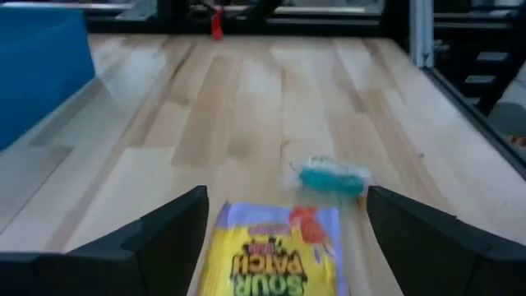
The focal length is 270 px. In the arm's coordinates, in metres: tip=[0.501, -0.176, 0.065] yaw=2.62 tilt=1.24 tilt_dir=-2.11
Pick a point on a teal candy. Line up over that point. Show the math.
Teal candy: pixel (320, 180)
Spot straight below the gripper: (280, 260)
Offset right in the picture ~ 0.031 m
Offset up in the picture ~ 0.058 m
Picture right, in the arm's axes = (cos(yaw), sin(yaw)) = (cos(2.62), sin(2.62)) = (-0.867, 0.498)
Picture up, in the arm's axes = (-sin(yaw), cos(yaw)) = (-0.498, -0.867)
Move = offset right * picture right + offset up * picture up = 0.031 * (-0.867, 0.498) + 0.058 * (-0.498, -0.867) = (-0.056, -0.035) m
Goal = tip + move = (0.501, -0.176) + (-0.056, -0.035) = (0.445, -0.211) m
Distance to move = sqrt((-0.056)**2 + (-0.035)**2) = 0.066 m
Lined up before moving (within 0.02 m)? 0.066 >= 0.02, so no
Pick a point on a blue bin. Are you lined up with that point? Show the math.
Blue bin: pixel (46, 62)
Spot straight below the gripper: (280, 260)
Offset right in the picture ~ -0.216 m
Offset up in the picture ~ 0.171 m
Picture right, in the arm's axes = (cos(yaw), sin(yaw)) = (cos(2.62), sin(2.62)) = (-0.867, 0.498)
Picture up, in the arm's axes = (-sin(yaw), cos(yaw)) = (-0.498, -0.867)
Move = offset right * picture right + offset up * picture up = -0.216 * (-0.867, 0.498) + 0.171 * (-0.498, -0.867) = (0.102, -0.256) m
Goal = tip + move = (0.501, -0.176) + (0.102, -0.256) = (0.603, -0.432) m
Distance to move = sqrt(0.102**2 + (-0.256)**2) = 0.276 m
Lined up (within 0.02 m)? 0.276 >= 0.02, so no
